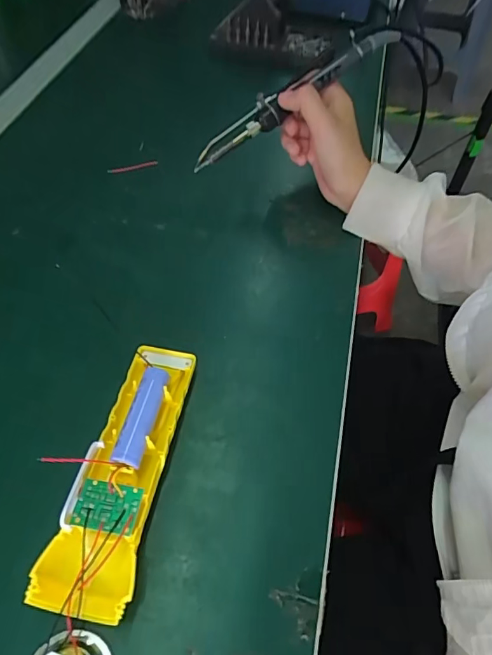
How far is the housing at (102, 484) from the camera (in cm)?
27.5
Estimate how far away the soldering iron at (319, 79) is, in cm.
39.5
